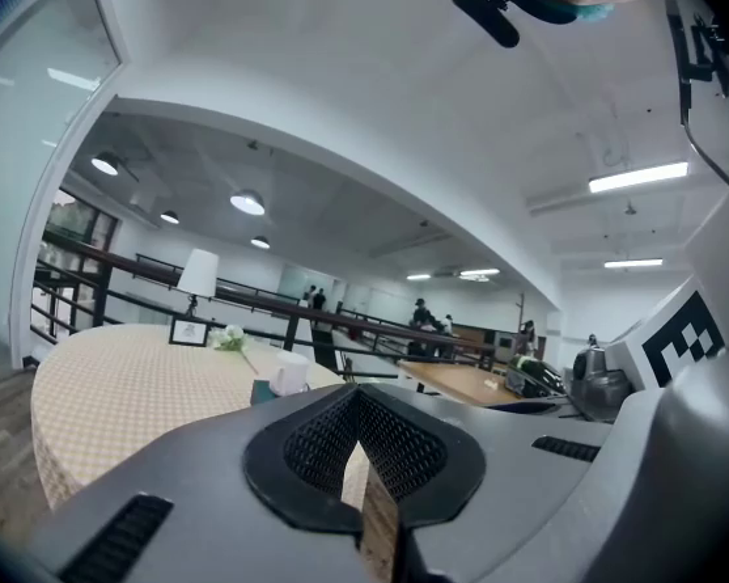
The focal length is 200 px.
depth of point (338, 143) 130.3 cm
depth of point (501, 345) 262.1 cm
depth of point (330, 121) 127.8 cm
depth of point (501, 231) 237.4 cm
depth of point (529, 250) 286.2 cm
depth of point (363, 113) 142.5 cm
